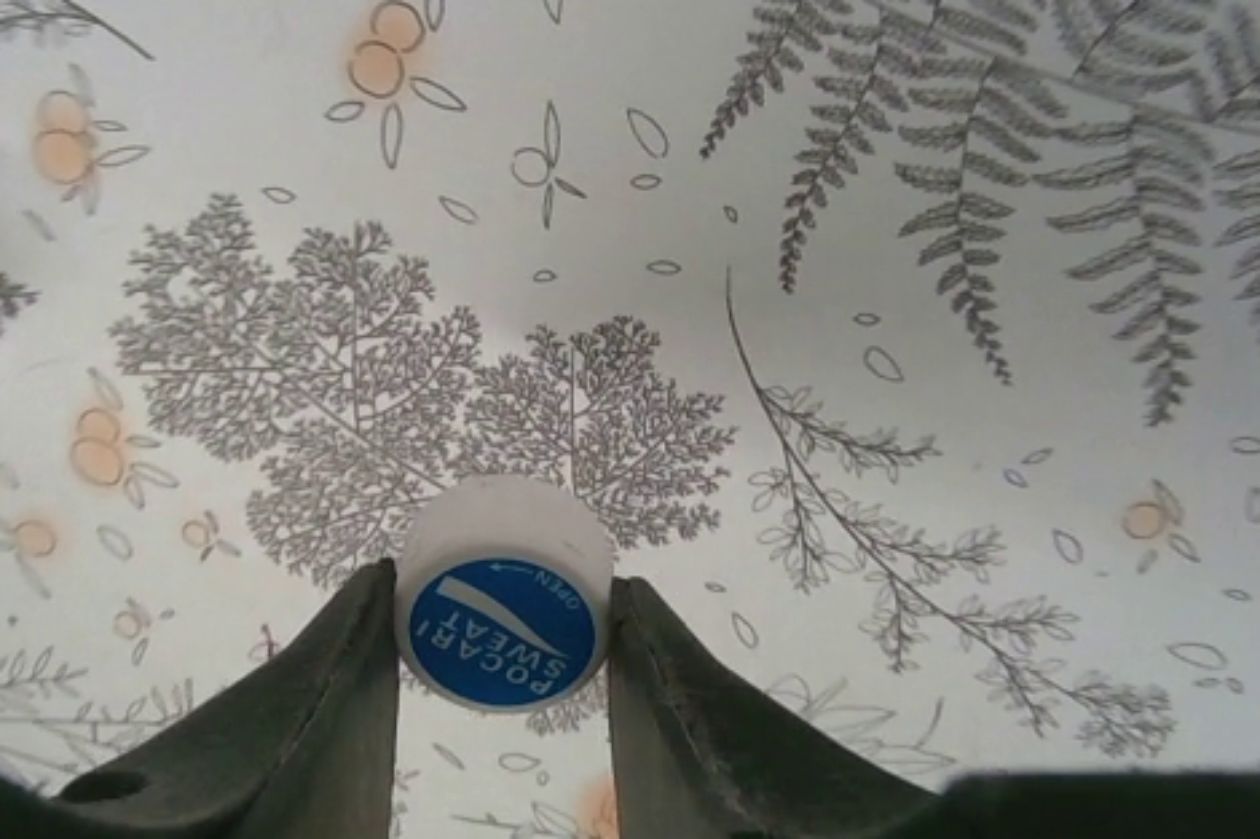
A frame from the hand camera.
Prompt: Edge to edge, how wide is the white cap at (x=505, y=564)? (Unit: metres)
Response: approximately 0.027m

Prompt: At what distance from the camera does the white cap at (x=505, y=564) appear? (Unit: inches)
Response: approximately 5.1in

